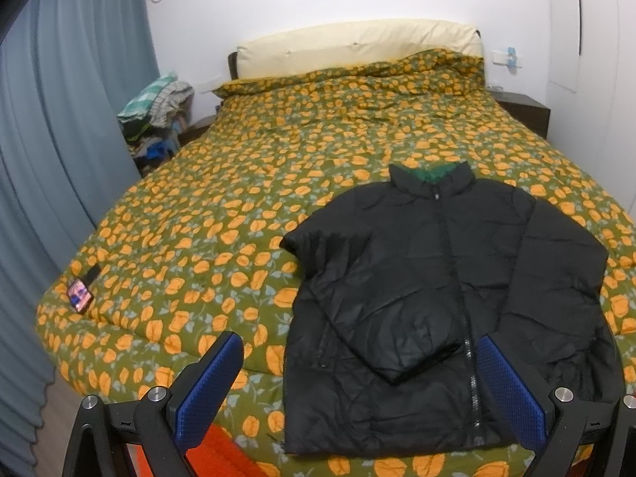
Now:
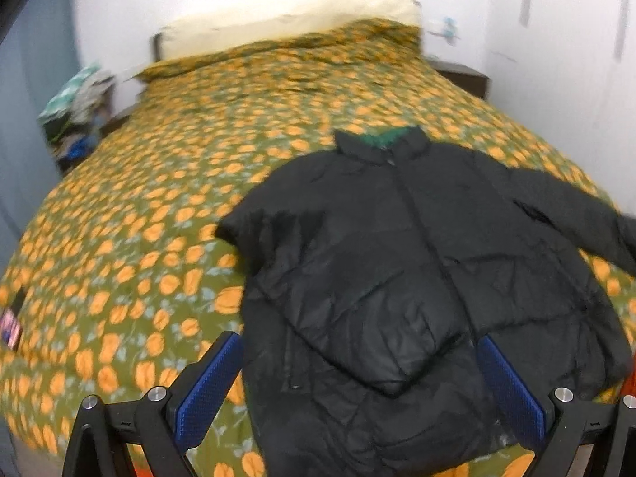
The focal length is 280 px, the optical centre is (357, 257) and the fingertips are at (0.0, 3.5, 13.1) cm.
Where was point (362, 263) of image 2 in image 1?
[392, 279]
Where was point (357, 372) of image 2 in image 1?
[368, 360]
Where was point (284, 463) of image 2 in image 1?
[299, 421]
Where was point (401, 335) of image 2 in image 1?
[407, 336]
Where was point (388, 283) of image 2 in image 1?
[407, 297]
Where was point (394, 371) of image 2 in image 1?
[395, 362]
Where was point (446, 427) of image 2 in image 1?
[430, 416]
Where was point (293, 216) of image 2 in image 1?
[344, 238]
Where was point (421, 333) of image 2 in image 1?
[423, 337]
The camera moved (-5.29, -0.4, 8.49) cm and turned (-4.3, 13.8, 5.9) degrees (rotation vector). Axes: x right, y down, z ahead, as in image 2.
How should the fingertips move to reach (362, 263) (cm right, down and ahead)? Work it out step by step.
Same point in image 1: (392, 279)
Lens distortion: small
Without the rotation = (392, 279) rotated by (4.3, -13.8, -5.9) degrees = (325, 258)
Disparity in x = 325 − 362 = -37 px
Pixels from centre = 325 − 357 = -32 px
Depth = (focal length × move right − pixels from centre × move ahead) / disparity = (280 × (-5.29) − (-32) × 8.49) / (-37) = (-1481.2 − (-271.68)) / (-37) = -1209.52 / (-37) = 32.7 cm
Right of the camera = (x − centre x) × depth / focal length = (362 − 357) × 32.7 / 280 = 0.6 cm
Down from the camera = (y − centre y) × depth / focal length = (263 − 257) × 32.7 / 280 = 0.7 cm
Offset = (right, down, depth) − fingertips = (0.6, 0.7, 32.7) − (0.0, 3.5, 13.1) = (0.6, -2.8, 19.6) cm
Between the fingers? no
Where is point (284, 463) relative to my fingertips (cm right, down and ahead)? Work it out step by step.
Same point in image 1: (299, 421)
Lens distortion: too large to triangulate
Depth ≈ 19.0 cm
Right of the camera ≈ -6.4 cm
Down from the camera ≈ 18.2 cm
Offset = (right, down, depth) − fingertips = (-6.4, 18.2, 19.0) − (0.0, 3.5, 13.1) = (-6.4, 14.7, 5.9) cm
Between the fingers? no
